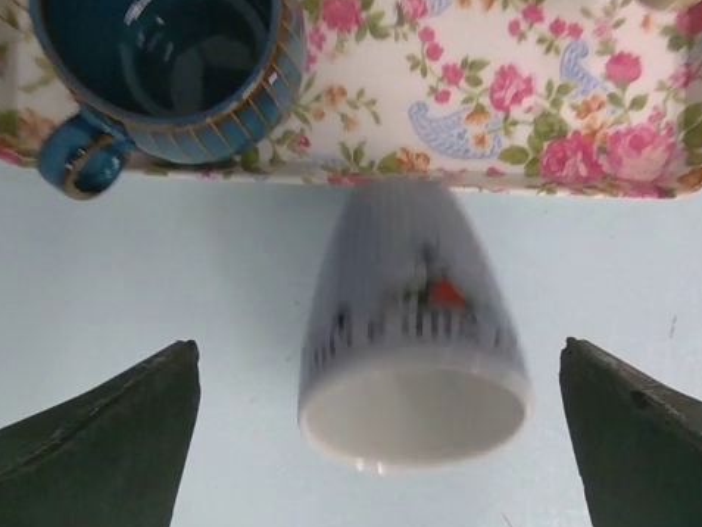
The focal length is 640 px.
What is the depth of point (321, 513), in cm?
26.2
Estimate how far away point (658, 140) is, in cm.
26.8
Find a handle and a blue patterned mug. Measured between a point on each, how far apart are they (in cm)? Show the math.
Handle: at (81, 162), depth ≈ 20.1 cm
Blue patterned mug: at (164, 5), depth ≈ 23.0 cm
Difference in the image plane ≈ 6.5 cm
Depth difference = 23.0 - 20.1 = 2.9 cm
Straight-line distance = √(difference in the image plane² + depth difference²) = √(6.5² + 2.9²) = 7.1 cm
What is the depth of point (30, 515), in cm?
7.9
